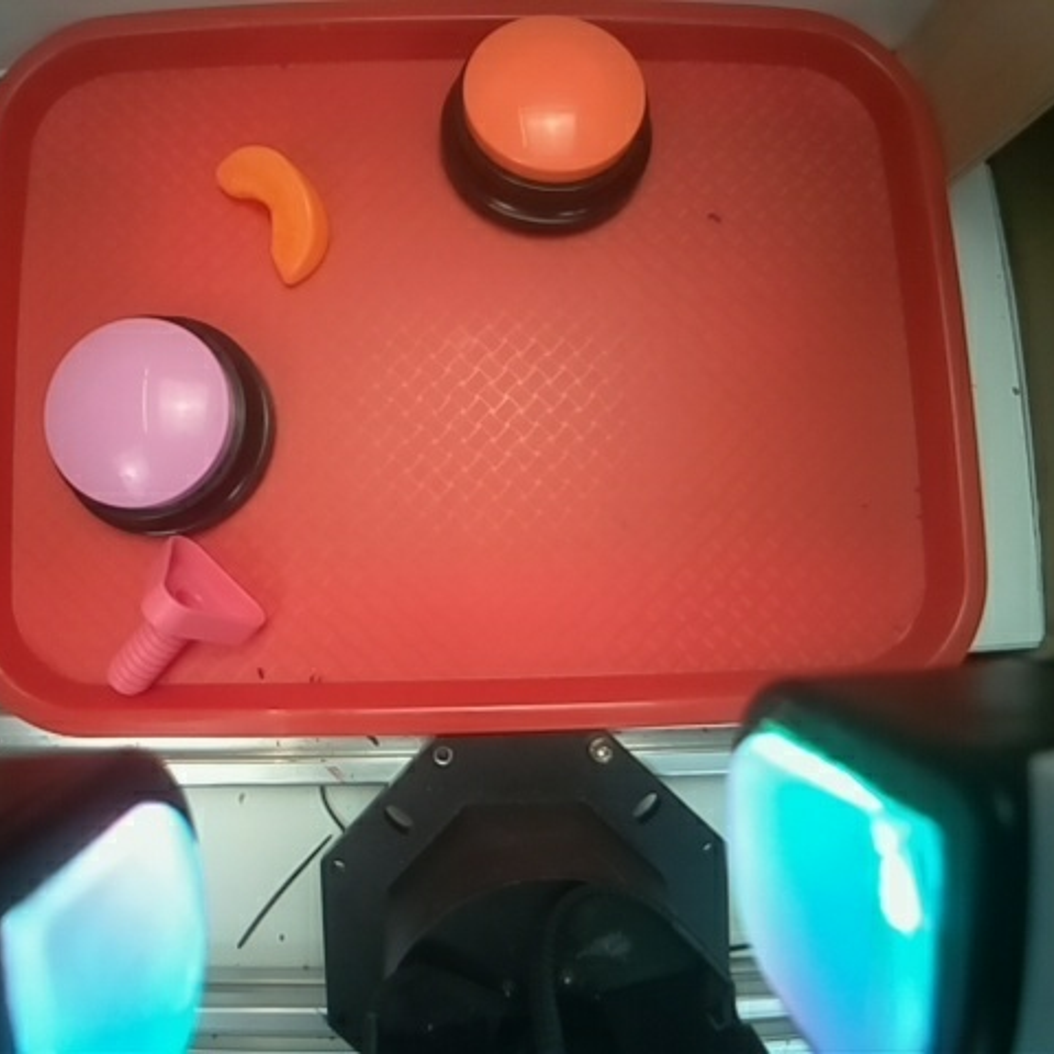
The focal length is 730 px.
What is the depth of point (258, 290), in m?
0.291
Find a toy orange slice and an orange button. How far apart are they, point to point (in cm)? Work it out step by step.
Toy orange slice: at (282, 211), depth ≈ 28.2 cm
Orange button: at (554, 99), depth ≈ 26.4 cm
Gap across the image ≈ 11.1 cm
Depth gap = 28.2 − 26.4 = 1.8 cm
Distance = √(gap across the image² + depth gap²) = √(11.1² + 1.8²) = 11.2 cm
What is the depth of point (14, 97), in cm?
28.4
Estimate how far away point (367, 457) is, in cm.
28.6
